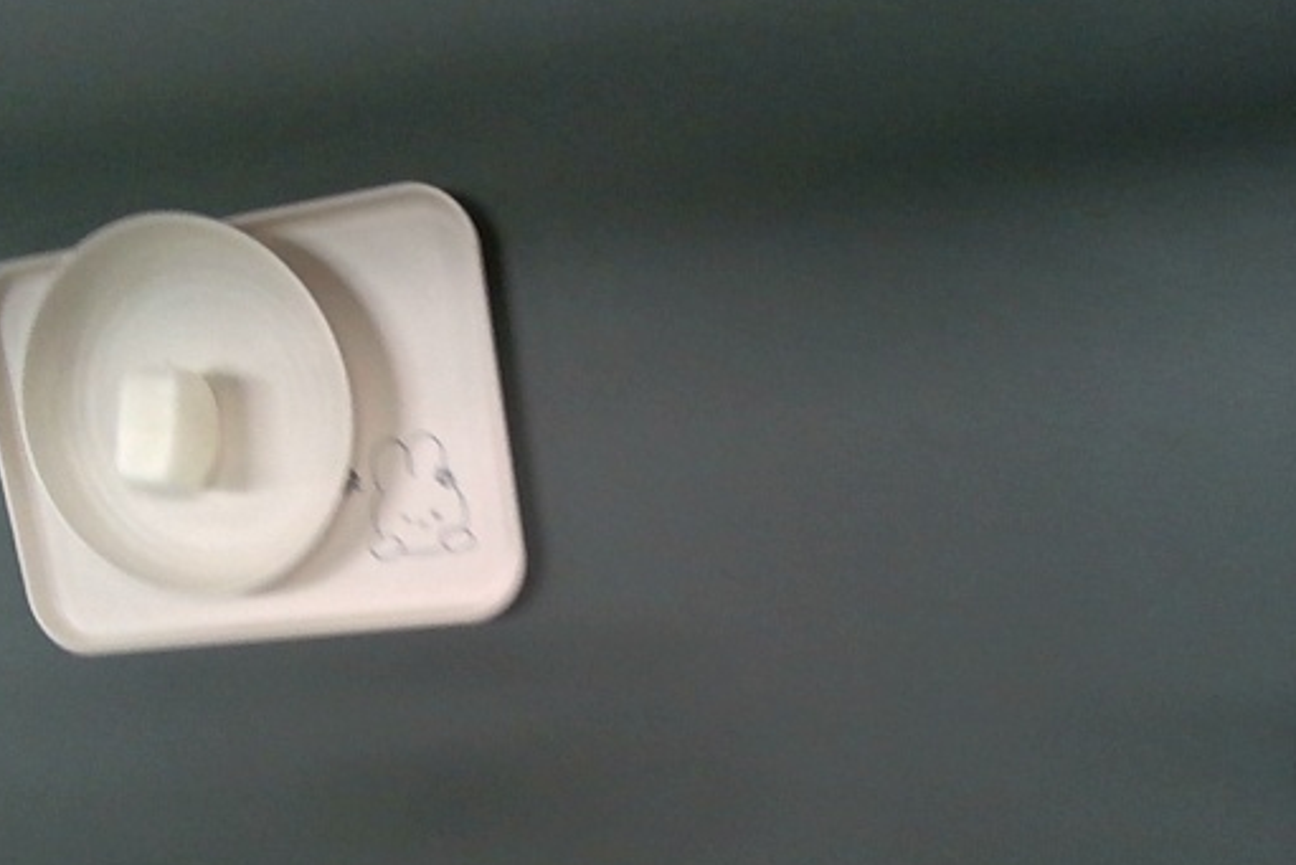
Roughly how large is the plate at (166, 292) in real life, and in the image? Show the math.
Real span ≈ 19.9 cm
Edges: (186, 214), (186, 589)
Span in pixels = 589 - 214 = 375 px
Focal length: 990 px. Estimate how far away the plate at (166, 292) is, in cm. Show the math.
Depth = focal length * real span / span in pixels = 990 * 19.9 / 375 = 52.5 cm
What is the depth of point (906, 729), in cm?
47.9
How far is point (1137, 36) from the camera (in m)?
0.410
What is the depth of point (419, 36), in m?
0.471
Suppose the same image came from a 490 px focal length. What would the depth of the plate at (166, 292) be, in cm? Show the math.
Depth = focal length * real span / span in pixels = 490 * 19.9 / 375 = 26.0 cm
